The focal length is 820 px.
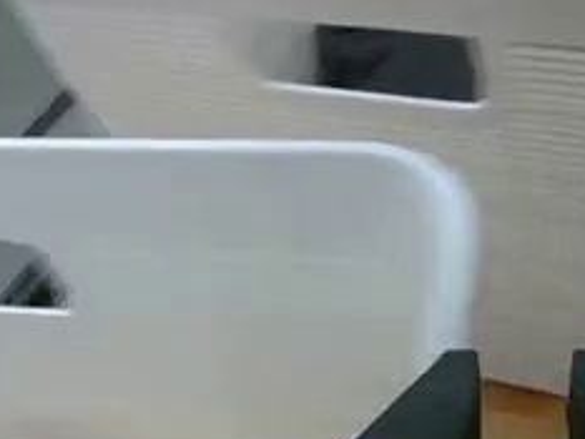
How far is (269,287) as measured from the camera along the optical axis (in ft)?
0.618

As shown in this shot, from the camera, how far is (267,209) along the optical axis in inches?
6.77

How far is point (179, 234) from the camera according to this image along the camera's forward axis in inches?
7.29

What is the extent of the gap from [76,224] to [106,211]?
0.010 metres

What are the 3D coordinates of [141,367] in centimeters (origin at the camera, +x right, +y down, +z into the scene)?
(-3.9, 4.0, 22.7)

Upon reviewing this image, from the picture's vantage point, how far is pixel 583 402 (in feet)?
0.287

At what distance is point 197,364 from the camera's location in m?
0.219

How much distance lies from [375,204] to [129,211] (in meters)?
0.056

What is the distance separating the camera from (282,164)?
6.35 inches

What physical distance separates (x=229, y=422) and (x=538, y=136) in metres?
0.119

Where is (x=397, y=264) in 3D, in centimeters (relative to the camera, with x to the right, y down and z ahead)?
(2.2, 0.9, 17.0)

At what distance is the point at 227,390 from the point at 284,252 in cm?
6.2

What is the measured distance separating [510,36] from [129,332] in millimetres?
123

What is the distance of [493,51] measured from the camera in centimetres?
21.0

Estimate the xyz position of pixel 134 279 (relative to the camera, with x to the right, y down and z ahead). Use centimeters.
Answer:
(-3.6, 1.4, 20.1)

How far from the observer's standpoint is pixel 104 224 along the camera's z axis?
19.0 cm

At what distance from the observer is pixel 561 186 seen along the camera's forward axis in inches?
9.26

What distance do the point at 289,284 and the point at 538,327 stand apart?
0.481 ft
